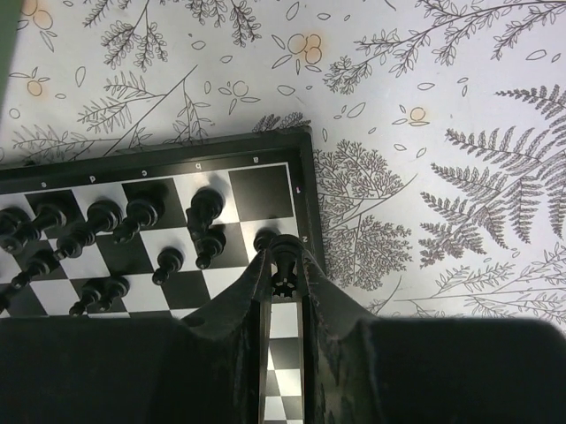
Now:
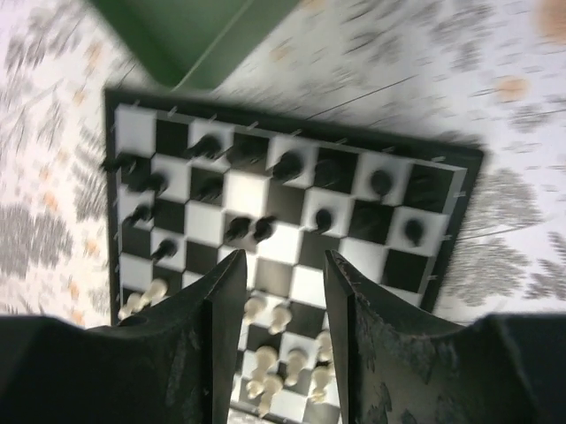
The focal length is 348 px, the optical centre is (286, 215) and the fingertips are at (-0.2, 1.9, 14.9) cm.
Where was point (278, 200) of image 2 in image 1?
[116, 254]
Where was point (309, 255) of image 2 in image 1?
[177, 297]
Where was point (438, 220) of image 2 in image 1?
[288, 224]
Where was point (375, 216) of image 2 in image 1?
[216, 242]
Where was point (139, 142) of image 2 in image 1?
out of view
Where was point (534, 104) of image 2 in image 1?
[342, 58]
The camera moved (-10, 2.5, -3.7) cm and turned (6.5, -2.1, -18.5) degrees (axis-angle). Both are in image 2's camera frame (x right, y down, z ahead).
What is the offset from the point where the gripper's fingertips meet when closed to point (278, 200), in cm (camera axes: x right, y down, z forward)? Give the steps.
Same point in image 1: (116, 254)
Lens distortion: small
Corrected for the turn = (116, 254) rotated by (-6.5, 2.1, 18.5) degrees = (120, 239)
Shift in x = 120 − 278 = -158 px
Pixels from centre = 120 − 286 = -166 px
Depth = (focal length × move right − pixels from centre × move ahead) / shift = (348 × (-10) − (-166) × (-3.7)) / (-158) = (-3480 − 614.2) / (-158) = -4094.2 / (-158) = 25.9 cm
Right of the camera = (x − centre x) × depth / focal length = (278 − 286) × 25.9 / 348 = -0.6 cm
Down from the camera = (y − centre y) × depth / focal length = (200 − 215) × 25.9 / 348 = -1.1 cm
Offset = (right, down, depth) − fingertips = (-0.6, -1.1, 25.9) − (-0.2, 1.9, 14.9) = (-0.4, -3.0, 11.0) cm
Between the fingers? no
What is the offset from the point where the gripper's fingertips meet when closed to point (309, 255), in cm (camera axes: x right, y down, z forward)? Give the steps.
Same point in image 1: (177, 297)
Lens distortion: small
Corrected for the turn = (177, 297) rotated by (-6.5, 2.1, 18.5) degrees = (161, 300)
Shift in x = 161 − 309 = -148 px
Pixels from centre = 161 − 286 = -125 px
Depth = (focal length × move right − pixels from centre × move ahead) / shift = (348 × (-10) − (-125) × (-3.7)) / (-148) = (-3480 − 462.5) / (-148) = -3942.5 / (-148) = 26.6 cm
Right of the camera = (x − centre x) × depth / focal length = (309 − 286) × 26.6 / 348 = 1.8 cm
Down from the camera = (y − centre y) × depth / focal length = (255 − 215) × 26.6 / 348 = 3.1 cm
Offset = (right, down, depth) − fingertips = (1.8, 3.1, 26.6) − (-0.2, 1.9, 14.9) = (2.0, 1.2, 11.7) cm
Between the fingers? no
